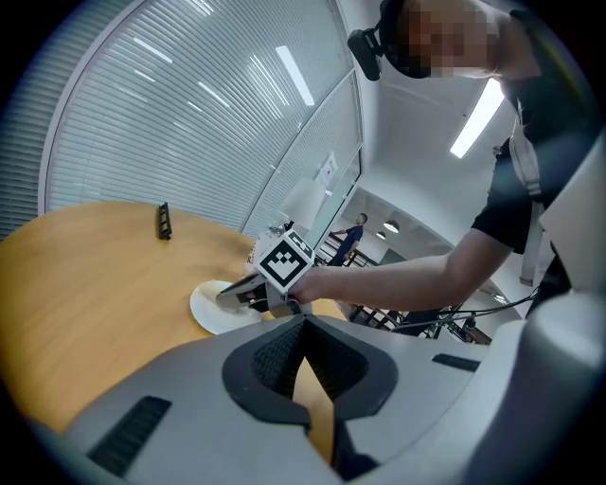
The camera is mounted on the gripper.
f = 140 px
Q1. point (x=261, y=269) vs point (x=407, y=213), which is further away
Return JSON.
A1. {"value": "point (x=407, y=213)"}

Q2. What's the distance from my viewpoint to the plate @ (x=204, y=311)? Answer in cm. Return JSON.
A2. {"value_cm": 22.7}

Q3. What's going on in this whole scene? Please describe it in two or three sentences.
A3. In an indoor room with ceiling lights and large windows covered by blinds, someone in a dark short-sleeved top leans over a wooden table, holding a device with a square patterned marker near a white plate. The dark jaws of a gripper fill the bottom of the wide-angle view. Another person in dark clothing stands in the background.

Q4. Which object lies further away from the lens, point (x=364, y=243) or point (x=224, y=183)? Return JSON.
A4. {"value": "point (x=364, y=243)"}

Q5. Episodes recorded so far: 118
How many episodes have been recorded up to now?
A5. 118 episodes

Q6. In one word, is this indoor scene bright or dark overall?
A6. Bright

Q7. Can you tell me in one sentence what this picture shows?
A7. A person wearing a head-mounted device reaches over a wooden table with a gripper carrying a black-and-white marker, seen from a camera on another gripper.

